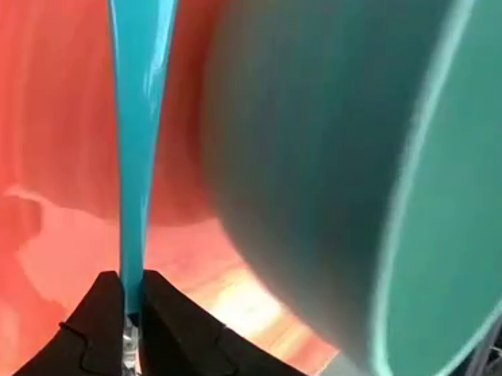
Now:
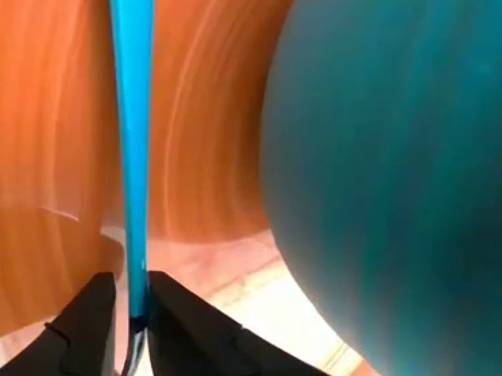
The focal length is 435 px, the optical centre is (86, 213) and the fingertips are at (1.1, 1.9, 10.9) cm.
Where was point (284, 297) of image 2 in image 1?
[237, 282]
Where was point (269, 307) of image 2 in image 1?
[225, 294]
